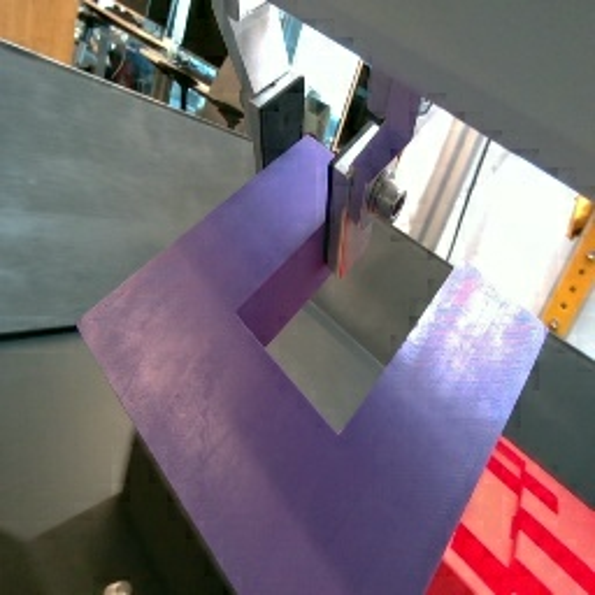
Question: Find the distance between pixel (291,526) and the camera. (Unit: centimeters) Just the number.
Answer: 11

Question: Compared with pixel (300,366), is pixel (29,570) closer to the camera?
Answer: yep

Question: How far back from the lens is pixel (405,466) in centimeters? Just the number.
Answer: 12

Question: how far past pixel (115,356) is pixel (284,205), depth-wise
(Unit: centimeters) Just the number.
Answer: 4

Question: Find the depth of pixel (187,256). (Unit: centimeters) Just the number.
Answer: 16

